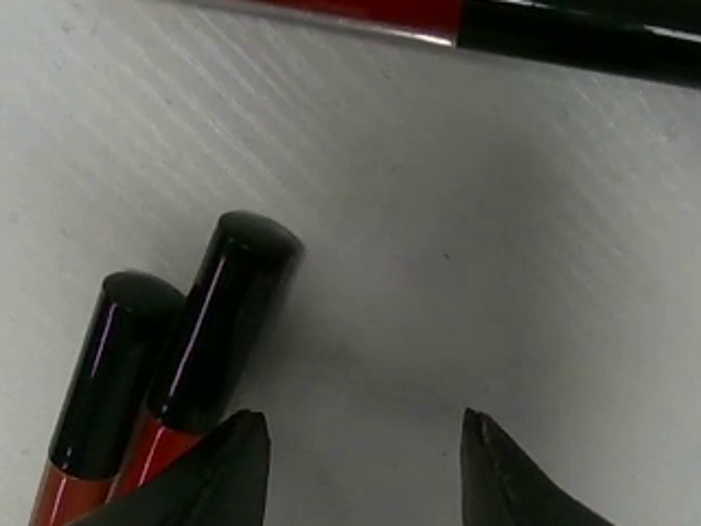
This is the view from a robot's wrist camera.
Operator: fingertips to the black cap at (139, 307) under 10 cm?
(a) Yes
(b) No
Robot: a
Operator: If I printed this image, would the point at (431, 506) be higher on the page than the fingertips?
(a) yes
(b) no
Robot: b
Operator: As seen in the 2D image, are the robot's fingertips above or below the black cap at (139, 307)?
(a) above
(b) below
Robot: b
